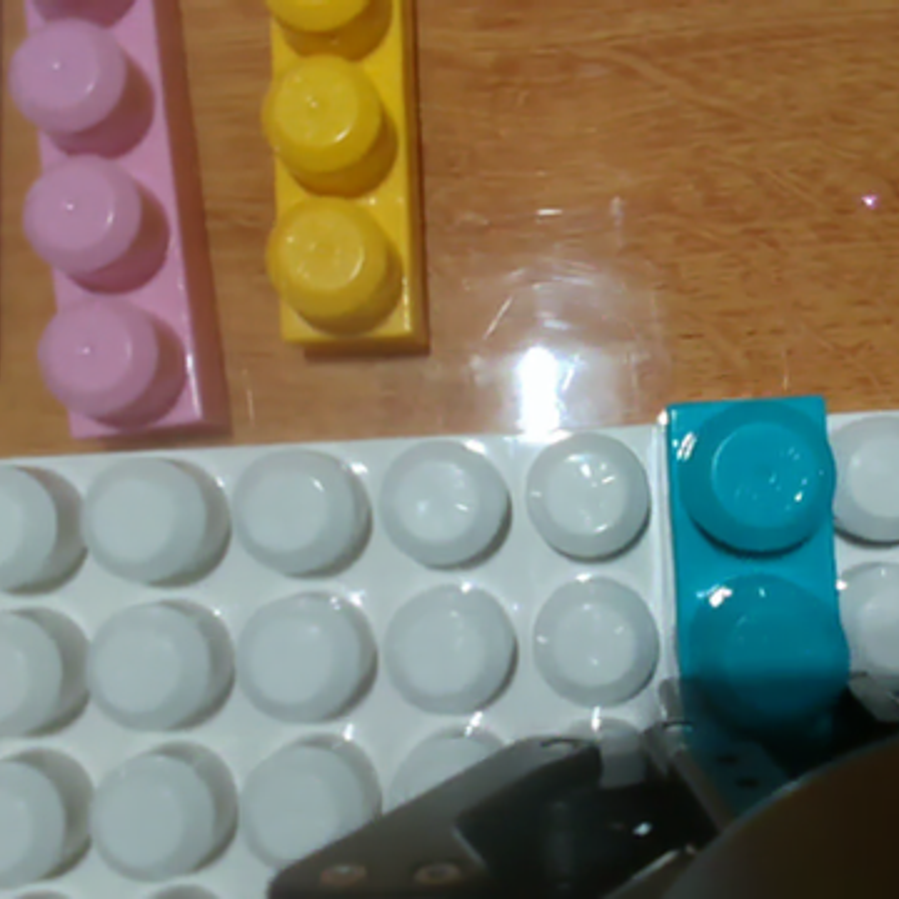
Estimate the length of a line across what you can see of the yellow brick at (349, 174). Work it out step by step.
Actual span ~ 3.2 cm
Opposite edges: (279, 178), (419, 171)
Span in pixels = sqrt((419 - 279)**2 + (178 - 171)**2) = 140 px
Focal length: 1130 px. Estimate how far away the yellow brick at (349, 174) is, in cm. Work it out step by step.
Distance from the camera = focal length * actual span / span in pixels = 1130 * 3.2 / 140 = 25.8 cm
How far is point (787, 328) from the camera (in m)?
0.278
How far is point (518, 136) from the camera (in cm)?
28.4
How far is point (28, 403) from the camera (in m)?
0.282
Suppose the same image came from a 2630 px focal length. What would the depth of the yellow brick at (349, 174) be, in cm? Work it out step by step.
Distance from the camera = focal length * actual span / span in pixels = 2630 * 3.2 / 140 = 60.1 cm
